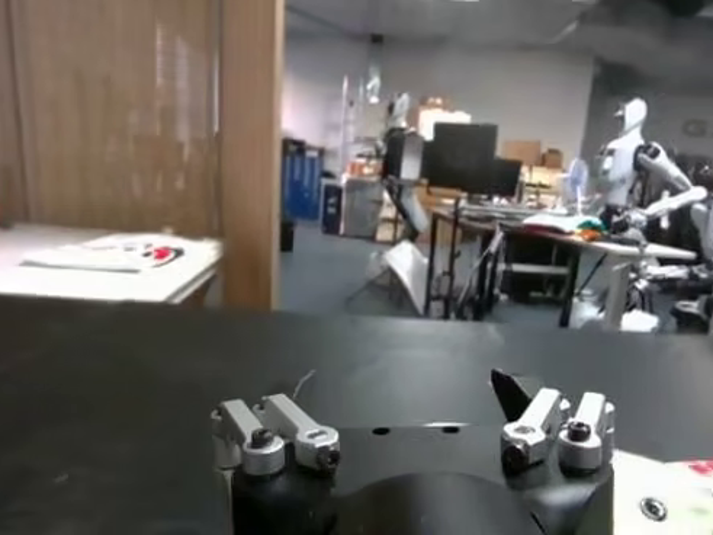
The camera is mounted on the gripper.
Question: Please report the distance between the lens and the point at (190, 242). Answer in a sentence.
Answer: Along the camera's viewing axis, the point at (190, 242) is 1.10 meters out.

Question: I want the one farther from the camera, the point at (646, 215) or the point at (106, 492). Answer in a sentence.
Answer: Of the point at (646, 215) and the point at (106, 492), the one farther from the camera is the point at (646, 215).

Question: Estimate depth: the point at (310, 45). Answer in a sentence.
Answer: The point at (310, 45) sits 7.08 meters from the camera.

